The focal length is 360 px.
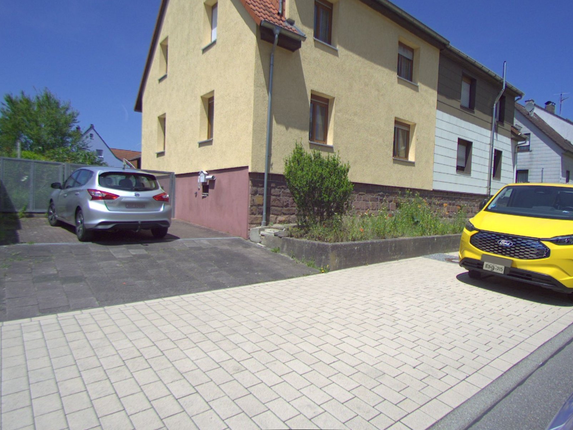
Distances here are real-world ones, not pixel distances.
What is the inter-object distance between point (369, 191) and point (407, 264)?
14.6 ft

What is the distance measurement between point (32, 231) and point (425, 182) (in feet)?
41.3

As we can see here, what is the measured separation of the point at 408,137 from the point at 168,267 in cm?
1057

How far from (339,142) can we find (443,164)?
626 cm

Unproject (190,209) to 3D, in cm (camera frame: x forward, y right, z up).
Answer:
(1203, -319, 20)

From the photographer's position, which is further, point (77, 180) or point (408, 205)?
point (408, 205)

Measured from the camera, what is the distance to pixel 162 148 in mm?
14706

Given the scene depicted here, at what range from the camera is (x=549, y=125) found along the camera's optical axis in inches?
1166

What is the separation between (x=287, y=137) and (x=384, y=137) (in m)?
4.22

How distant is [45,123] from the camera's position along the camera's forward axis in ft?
79.2

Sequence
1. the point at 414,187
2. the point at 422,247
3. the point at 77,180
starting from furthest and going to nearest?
the point at 414,187 > the point at 422,247 > the point at 77,180

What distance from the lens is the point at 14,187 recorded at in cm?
1035

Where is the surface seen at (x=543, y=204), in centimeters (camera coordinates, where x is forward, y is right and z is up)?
(649, 487, 20)

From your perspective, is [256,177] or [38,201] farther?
[38,201]

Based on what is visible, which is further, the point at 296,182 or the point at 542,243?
the point at 296,182

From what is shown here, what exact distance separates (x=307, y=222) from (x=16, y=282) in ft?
16.9

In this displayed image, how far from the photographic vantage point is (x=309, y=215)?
8524 mm

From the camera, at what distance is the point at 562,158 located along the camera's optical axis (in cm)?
2541

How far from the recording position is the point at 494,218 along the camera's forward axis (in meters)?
6.18

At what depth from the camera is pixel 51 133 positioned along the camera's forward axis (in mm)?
25011

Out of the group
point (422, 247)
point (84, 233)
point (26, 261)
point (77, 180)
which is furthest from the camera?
point (422, 247)

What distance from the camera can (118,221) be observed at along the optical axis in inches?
285

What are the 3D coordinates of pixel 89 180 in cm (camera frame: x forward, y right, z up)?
(746, -401, 68)
